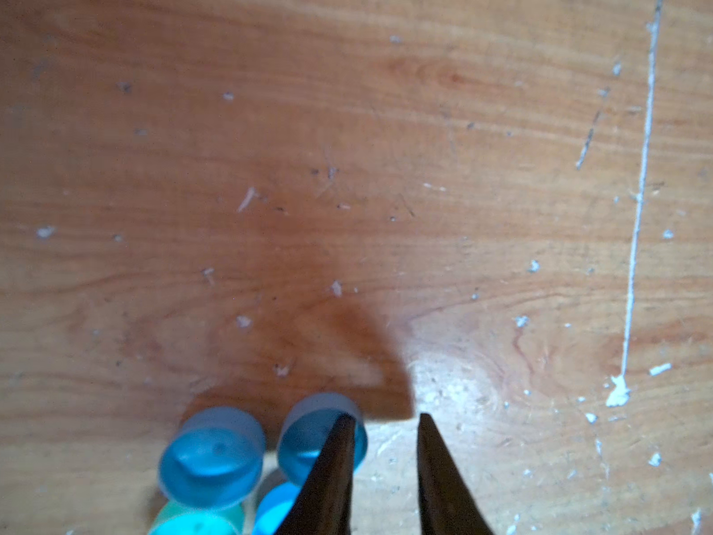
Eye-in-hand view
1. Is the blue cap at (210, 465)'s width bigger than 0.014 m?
yes
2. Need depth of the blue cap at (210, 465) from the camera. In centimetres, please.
8
